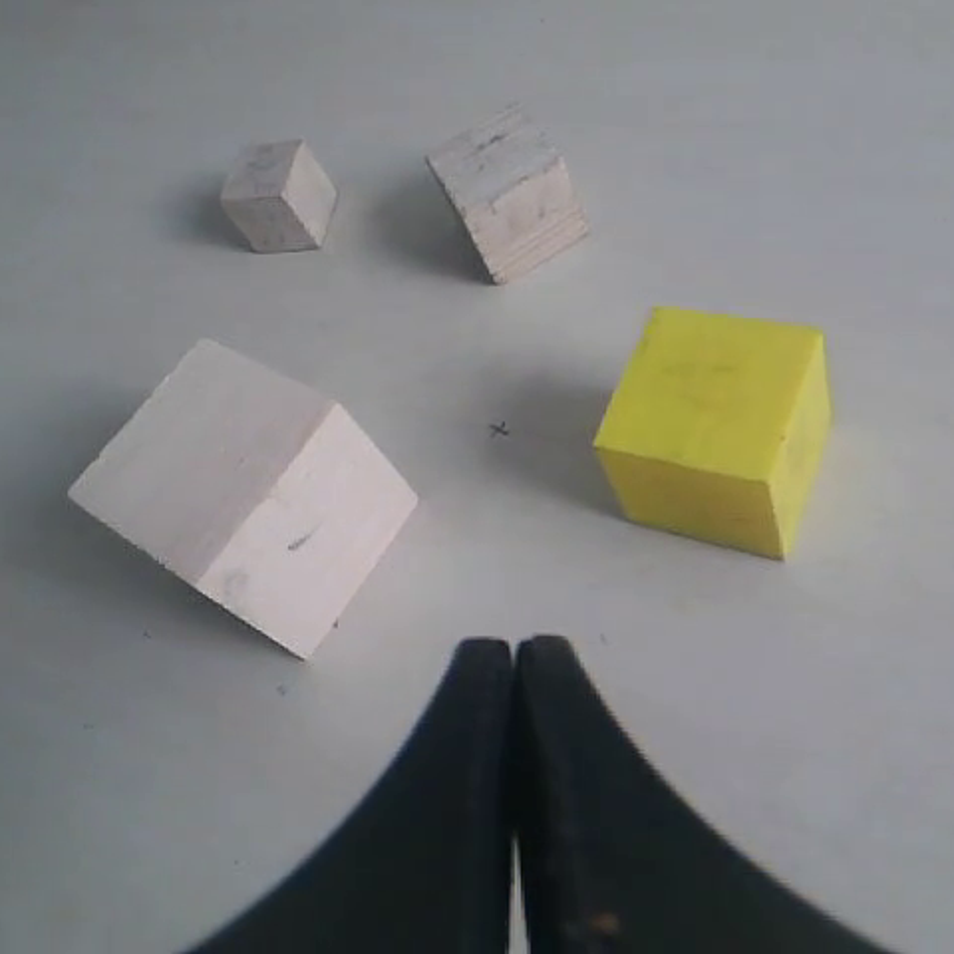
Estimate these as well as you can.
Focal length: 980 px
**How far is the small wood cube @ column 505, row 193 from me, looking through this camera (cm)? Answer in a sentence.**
The distance from the camera to the small wood cube @ column 505, row 193 is 42 centimeters.

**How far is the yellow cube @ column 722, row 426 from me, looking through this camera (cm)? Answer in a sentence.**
The distance from the camera to the yellow cube @ column 722, row 426 is 31 centimeters.

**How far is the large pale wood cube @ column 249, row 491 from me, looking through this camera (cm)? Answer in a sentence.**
The distance from the camera to the large pale wood cube @ column 249, row 491 is 34 centimeters.

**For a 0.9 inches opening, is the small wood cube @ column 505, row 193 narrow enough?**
No

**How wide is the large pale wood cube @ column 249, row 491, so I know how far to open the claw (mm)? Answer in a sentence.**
Width-wise, the large pale wood cube @ column 249, row 491 comes in at 111 millimeters.

